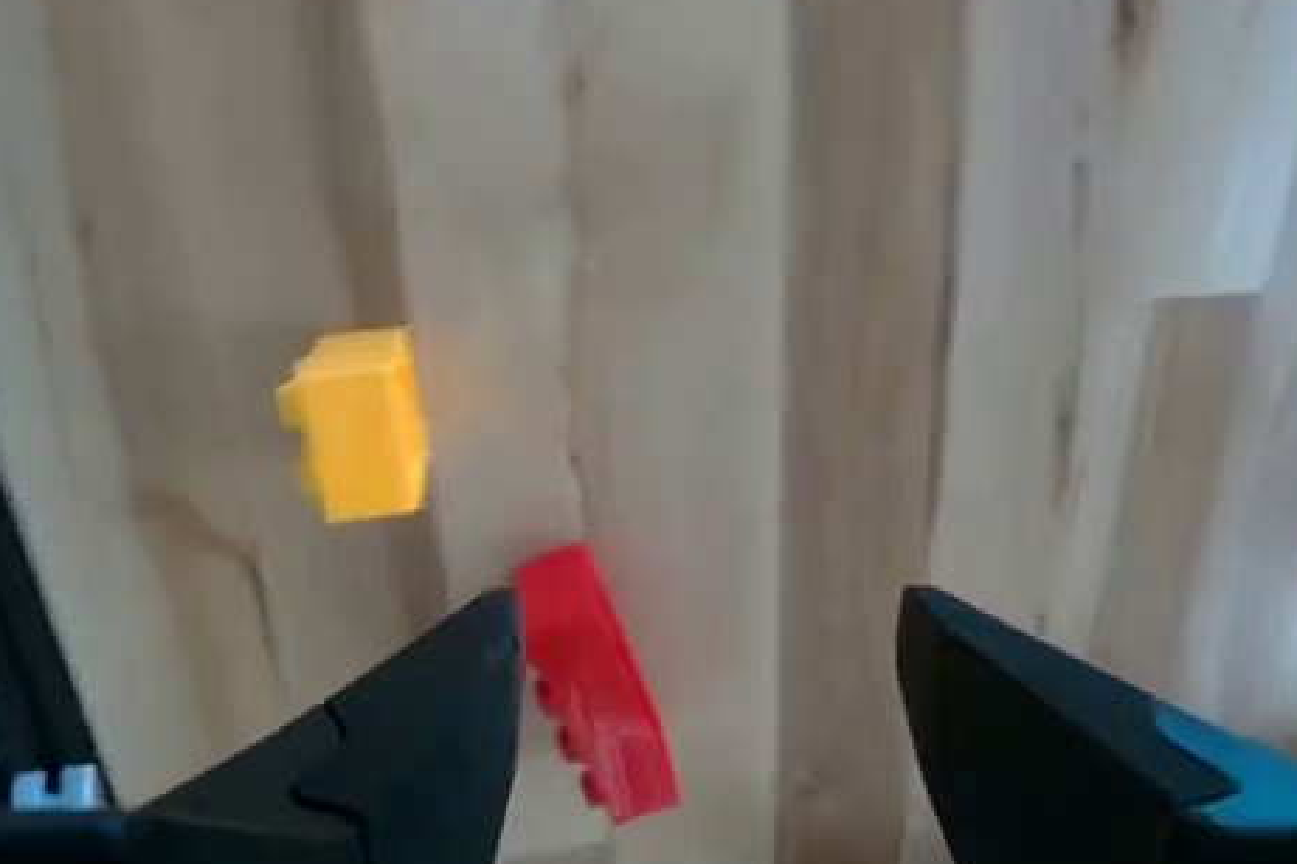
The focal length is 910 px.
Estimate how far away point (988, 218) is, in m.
0.222
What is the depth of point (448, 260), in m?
0.206
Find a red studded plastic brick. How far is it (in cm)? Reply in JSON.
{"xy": [595, 696], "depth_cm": 21.7}
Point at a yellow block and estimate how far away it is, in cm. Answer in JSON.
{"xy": [350, 401], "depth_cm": 18.2}
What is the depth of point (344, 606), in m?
0.235
